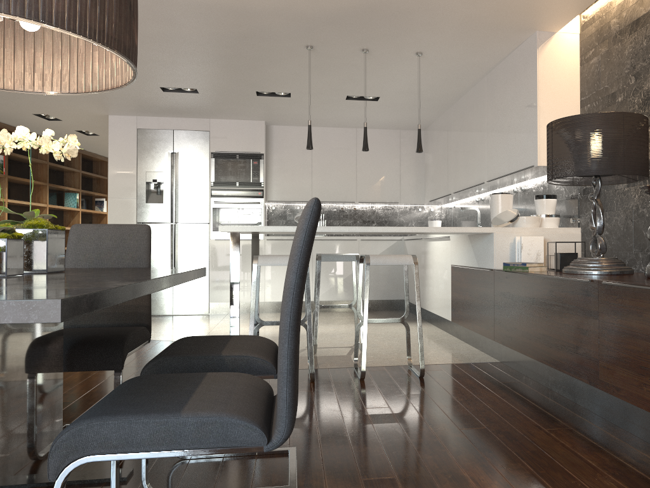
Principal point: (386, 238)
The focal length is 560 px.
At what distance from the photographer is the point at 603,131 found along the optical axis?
318 cm

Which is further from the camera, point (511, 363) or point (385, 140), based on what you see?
point (385, 140)

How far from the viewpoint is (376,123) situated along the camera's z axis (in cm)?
743

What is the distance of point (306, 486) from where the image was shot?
1983mm

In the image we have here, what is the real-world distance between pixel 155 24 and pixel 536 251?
10.7ft

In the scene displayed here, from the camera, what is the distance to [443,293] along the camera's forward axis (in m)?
5.56

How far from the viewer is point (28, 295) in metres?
1.00

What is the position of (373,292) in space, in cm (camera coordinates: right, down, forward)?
(-17, 72, 746)

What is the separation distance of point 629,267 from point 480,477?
1839mm

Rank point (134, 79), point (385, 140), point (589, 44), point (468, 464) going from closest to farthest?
point (134, 79)
point (468, 464)
point (589, 44)
point (385, 140)

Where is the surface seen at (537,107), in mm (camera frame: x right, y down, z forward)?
(1149, -998, 4248)

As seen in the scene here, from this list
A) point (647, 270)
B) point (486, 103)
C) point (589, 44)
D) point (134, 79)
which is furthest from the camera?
point (486, 103)

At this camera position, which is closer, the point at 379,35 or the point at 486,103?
the point at 379,35

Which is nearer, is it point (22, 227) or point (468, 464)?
point (22, 227)

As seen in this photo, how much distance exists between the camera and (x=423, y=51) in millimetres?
4699

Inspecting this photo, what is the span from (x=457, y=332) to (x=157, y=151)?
4438mm

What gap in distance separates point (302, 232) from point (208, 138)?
6367mm

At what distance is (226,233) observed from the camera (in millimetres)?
7160

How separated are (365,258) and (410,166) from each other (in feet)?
14.5

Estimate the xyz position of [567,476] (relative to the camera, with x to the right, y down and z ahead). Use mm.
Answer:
(672, 881, 2070)

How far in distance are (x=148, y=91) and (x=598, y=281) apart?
5064 mm

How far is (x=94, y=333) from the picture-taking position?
2.34m

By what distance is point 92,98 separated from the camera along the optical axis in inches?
244
